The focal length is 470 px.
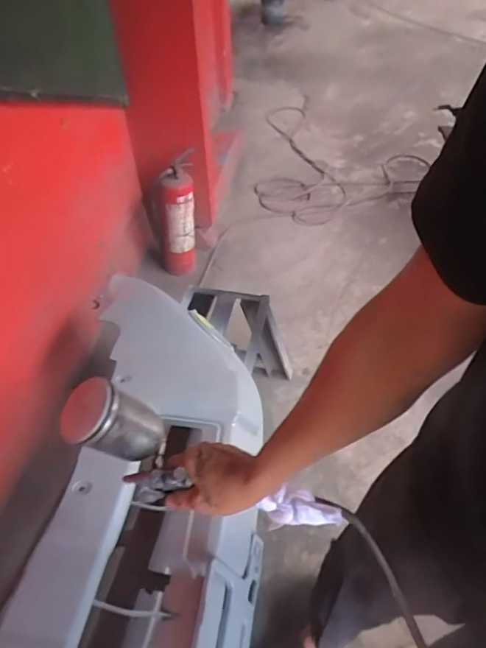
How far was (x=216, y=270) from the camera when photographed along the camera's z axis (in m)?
1.965

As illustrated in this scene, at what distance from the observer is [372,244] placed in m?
2.144

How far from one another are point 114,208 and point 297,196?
3.345ft

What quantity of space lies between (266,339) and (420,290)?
114.2 cm

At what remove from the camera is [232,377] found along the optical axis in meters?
1.010

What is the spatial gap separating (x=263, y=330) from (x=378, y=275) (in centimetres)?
81.0

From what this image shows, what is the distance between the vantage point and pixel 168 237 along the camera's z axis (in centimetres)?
178.0

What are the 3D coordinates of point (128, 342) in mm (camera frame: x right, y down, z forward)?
(-259, 42, 1064)

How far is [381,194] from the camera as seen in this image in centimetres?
241.3

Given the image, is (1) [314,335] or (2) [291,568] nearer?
(2) [291,568]

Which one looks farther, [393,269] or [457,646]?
[393,269]

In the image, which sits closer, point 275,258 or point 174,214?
point 174,214

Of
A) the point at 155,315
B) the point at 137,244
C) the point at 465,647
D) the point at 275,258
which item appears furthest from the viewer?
the point at 275,258

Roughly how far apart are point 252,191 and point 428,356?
2.203 meters

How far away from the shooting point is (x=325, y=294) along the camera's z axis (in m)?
1.919

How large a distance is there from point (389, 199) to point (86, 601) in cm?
222.2

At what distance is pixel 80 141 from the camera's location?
144.1 cm

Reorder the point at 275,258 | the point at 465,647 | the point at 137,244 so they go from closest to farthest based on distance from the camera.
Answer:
the point at 465,647 < the point at 137,244 < the point at 275,258

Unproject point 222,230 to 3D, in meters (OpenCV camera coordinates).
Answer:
(-0.093, -0.417, 2.088)

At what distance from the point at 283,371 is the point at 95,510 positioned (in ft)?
3.083

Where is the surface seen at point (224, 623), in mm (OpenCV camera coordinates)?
(-27, 438, 687)

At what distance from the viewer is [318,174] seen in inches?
97.92

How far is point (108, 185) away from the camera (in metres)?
1.650
